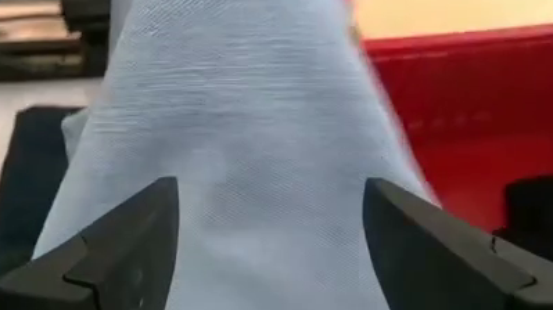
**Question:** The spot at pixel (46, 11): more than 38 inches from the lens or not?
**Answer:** No

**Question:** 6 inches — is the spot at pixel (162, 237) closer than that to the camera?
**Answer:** Yes

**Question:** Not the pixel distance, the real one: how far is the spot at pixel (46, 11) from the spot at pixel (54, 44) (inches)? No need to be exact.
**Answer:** 4

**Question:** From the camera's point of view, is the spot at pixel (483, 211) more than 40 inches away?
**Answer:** No

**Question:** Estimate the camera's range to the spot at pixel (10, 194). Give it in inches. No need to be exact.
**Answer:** 19

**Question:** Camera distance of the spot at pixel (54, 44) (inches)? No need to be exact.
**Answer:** 26

